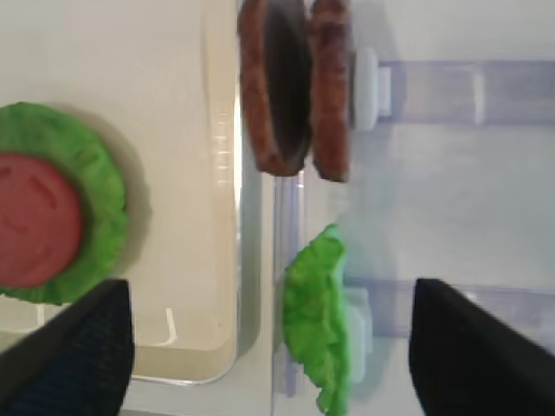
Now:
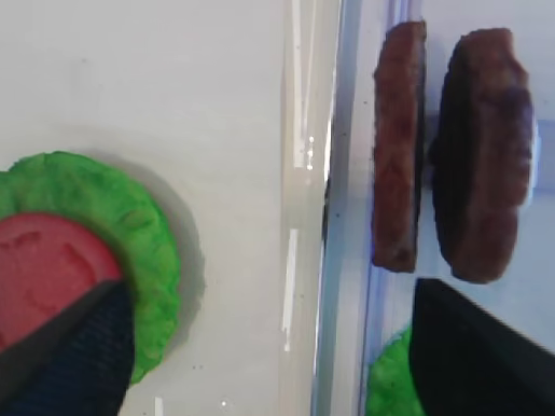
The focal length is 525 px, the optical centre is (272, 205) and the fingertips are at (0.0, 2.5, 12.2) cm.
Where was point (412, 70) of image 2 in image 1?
[260, 12]
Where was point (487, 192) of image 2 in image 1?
[319, 103]
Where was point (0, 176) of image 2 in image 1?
out of view
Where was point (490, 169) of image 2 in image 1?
[318, 85]
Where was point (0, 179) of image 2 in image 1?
out of view
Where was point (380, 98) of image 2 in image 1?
[240, 35]
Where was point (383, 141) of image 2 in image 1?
[243, 69]
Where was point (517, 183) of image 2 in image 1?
[337, 94]
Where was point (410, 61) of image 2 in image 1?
[259, 6]
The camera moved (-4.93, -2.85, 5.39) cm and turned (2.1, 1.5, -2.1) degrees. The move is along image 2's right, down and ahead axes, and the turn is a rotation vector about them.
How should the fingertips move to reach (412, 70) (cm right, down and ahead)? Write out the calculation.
Same point in image 1: (260, 12)
Lens distortion: small
Without the rotation = (260, 12) rotated by (-2.1, -1.5, 2.1) degrees = (253, 33)
Shift in x = 253 - 412 = -159 px
Pixels from centre = 253 - 272 = -19 px
Depth = (focal length × move right - pixels from centre × move ahead) / shift = (525 × (-4.93) - (-19) × 5.39) / (-159) = (-2588.25 - (-102.41)) / (-159) = -2485.84 / (-159) = 15.6 cm
Right of the camera = (x - centre x) × depth / focal length = (412 - 272) × 15.6 / 525 = 4.2 cm
Down from the camera = (y - centre y) × depth / focal length = (70 - 205) × 15.6 / 525 = -4.0 cm
From the fingertips = (right, down, depth) - fingertips = (4.2, -4.0, 15.6) - (0.0, 2.5, 12.2) = (4.2, -6.5, 3.4) cm
Would the fingertips close on that exact spot? no
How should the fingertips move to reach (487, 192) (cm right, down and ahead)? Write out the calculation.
Same point in image 1: (319, 103)
Lens distortion: small
Without the rotation = (319, 103) rotated by (-2.1, -1.5, 2.1) degrees = (308, 125)
Shift in x = 308 - 487 = -179 px
Pixels from centre = 308 - 272 = 36 px
Depth = (focal length × move right - pixels from centre × move ahead) / shift = (525 × (-4.93) - 36 × 5.39) / (-179) = (-2588.25 - 194.04) / (-179) = -2782.29 / (-179) = 15.5 cm
Right of the camera = (x - centre x) × depth / focal length = (487 - 272) × 15.5 / 525 = 6.3 cm
Down from the camera = (y - centre y) × depth / focal length = (192 - 205) × 15.5 / 525 = -0.4 cm
From the fingertips = (right, down, depth) - fingertips = (6.3, -0.4, 15.5) - (0.0, 2.5, 12.2) = (6.3, -2.9, 3.3) cm
Would the fingertips close on that exact spot? no
